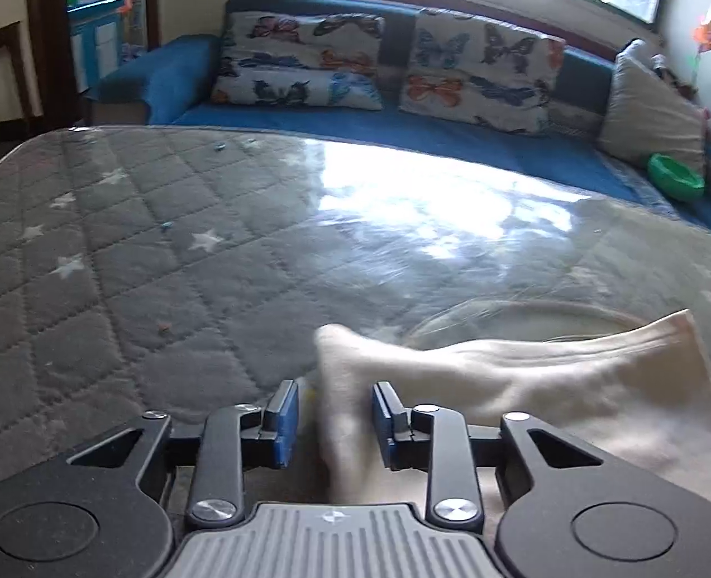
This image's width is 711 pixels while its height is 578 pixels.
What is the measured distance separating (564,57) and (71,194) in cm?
181.4

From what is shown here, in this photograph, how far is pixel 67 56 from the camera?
66.95 inches

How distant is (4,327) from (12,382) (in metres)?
0.047

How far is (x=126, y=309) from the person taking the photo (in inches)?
8.56

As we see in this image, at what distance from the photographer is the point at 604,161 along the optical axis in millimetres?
1407

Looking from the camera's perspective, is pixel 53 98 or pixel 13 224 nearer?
pixel 13 224

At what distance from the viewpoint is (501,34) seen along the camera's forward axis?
1.323 meters

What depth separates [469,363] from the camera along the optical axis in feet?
0.658

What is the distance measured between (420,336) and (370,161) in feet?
0.683

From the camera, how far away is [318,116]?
1275mm

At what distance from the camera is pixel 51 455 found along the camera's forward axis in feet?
0.478

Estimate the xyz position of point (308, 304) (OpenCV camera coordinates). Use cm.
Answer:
(-2.7, 0.9, 23.9)

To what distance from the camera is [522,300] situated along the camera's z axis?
0.866 feet

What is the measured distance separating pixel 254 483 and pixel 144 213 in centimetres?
22.2

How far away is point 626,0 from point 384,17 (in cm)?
186.8

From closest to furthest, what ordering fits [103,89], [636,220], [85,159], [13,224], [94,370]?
1. [94,370]
2. [13,224]
3. [85,159]
4. [636,220]
5. [103,89]

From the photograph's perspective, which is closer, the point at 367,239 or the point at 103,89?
the point at 367,239

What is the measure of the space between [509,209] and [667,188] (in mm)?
1420

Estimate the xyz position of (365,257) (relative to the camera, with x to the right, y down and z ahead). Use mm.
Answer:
(7, -20, 275)

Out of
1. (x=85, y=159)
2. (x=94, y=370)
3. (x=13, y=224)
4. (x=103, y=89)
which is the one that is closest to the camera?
(x=94, y=370)

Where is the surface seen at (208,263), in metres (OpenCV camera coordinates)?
(-0.094, -0.016, 0.254)

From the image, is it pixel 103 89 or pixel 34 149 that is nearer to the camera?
pixel 34 149

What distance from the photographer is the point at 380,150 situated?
39.9 centimetres
